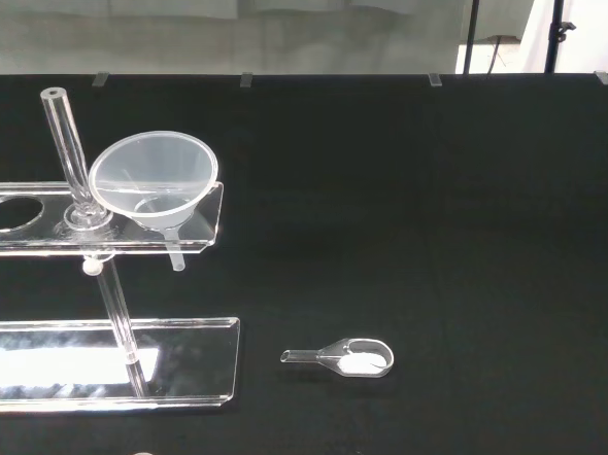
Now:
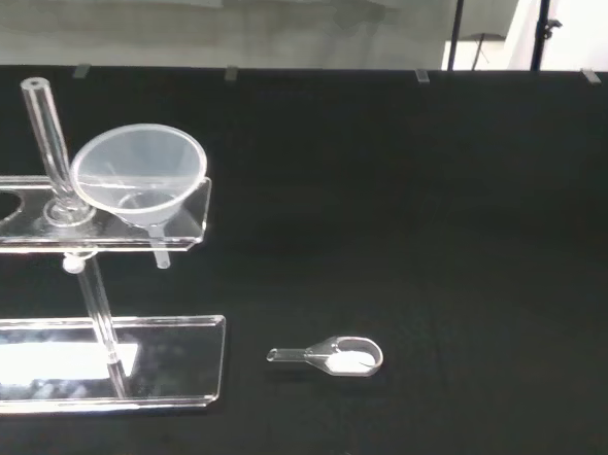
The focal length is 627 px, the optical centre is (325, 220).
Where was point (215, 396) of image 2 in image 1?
[230, 396]
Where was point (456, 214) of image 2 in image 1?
[467, 217]
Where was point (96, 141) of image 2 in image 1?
[112, 148]
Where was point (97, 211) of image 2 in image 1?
[114, 215]
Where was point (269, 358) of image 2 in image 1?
[282, 359]
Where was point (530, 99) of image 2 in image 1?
[542, 102]
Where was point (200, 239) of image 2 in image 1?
[213, 242]
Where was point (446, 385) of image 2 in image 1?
[457, 385]
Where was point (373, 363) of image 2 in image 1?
[384, 365]
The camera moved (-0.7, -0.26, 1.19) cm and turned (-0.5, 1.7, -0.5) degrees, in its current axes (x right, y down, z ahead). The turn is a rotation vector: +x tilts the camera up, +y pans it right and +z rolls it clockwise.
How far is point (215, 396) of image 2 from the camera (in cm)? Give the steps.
Same point in image 1: (230, 396)
Lens distortion: small
Corrected for the turn = (230, 396) rotated by (0.5, -1.7, 0.5) degrees = (210, 390)
Parallax in y = 390 - 396 = -6 px, too small to triangulate
Depth by eye ≈ 55.6 cm
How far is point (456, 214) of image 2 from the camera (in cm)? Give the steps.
Same point in image 1: (467, 217)
Lens distortion: small
Corrected for the turn = (467, 217) rotated by (0.5, -1.7, 0.5) degrees = (448, 213)
Parallax in x = 448 - 456 = -8 px, too small to triangulate
Depth by eye ≈ 76.6 cm
